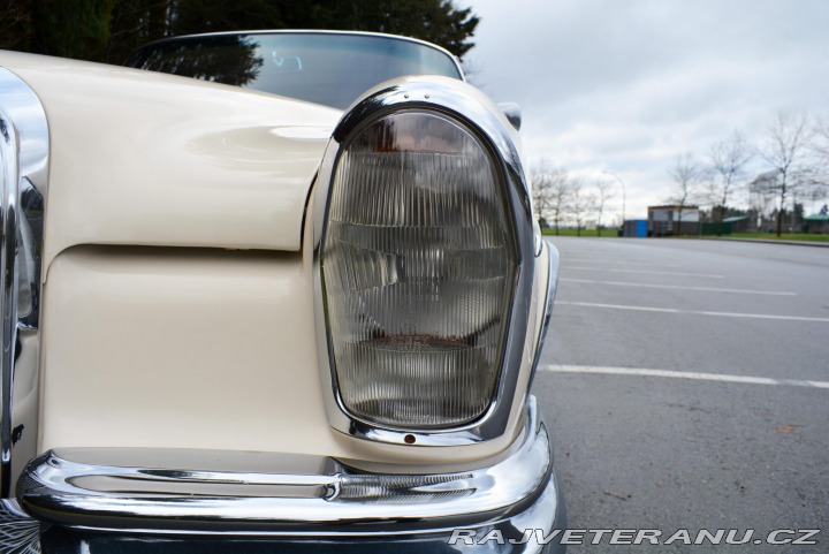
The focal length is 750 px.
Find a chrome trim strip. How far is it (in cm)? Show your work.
Location: (275, 490)
Edges: (17, 494), (547, 485)
Apparent size = √((547 − 17)² + (494 − 485)²) = 530 px
Actual size ≈ 54.8 cm
Depth = focal length × actual size ÷ apparent size = 750 × 54.8 ÷ 530 = 77.5 cm
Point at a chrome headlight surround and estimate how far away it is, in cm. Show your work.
Location: (524, 236)
Edges: (438, 77), (438, 444)
Apparent size = 444 − 77 = 367 px
Actual size ≈ 40.6 cm
Depth = focal length × actual size ÷ apparent size = 750 × 40.6 ÷ 367 = 83.0 cm
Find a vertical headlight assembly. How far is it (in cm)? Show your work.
Location: (420, 272)
Edges: (407, 96), (420, 431)
Apparent size = √((420 − 407)² + (431 − 96)²) = 335 px
Actual size ≈ 37.2 cm
Depth = focal length × actual size ÷ apparent size = 750 × 37.2 ÷ 335 = 83.3 cm
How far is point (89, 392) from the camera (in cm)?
86.3
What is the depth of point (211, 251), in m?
0.866
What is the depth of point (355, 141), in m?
0.815
